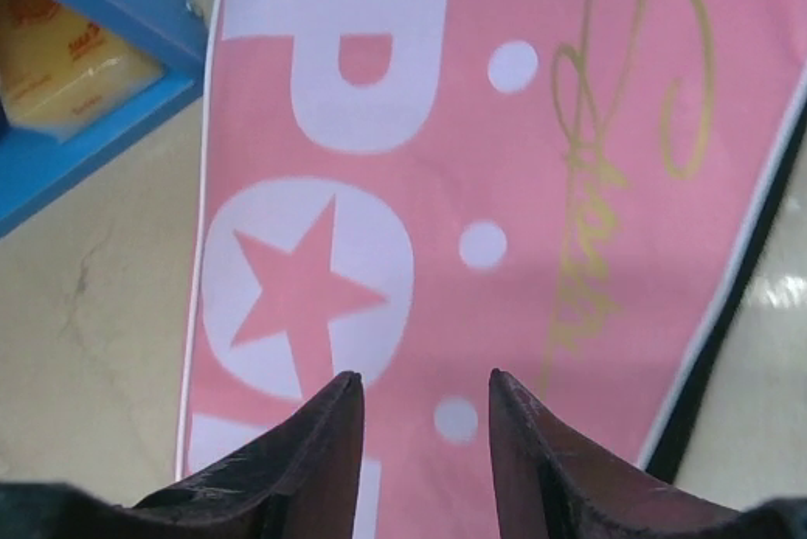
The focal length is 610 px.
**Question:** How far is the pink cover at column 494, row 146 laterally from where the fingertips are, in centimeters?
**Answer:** 2.5 cm right.

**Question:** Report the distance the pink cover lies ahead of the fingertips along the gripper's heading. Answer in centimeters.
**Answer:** 10.6 cm.

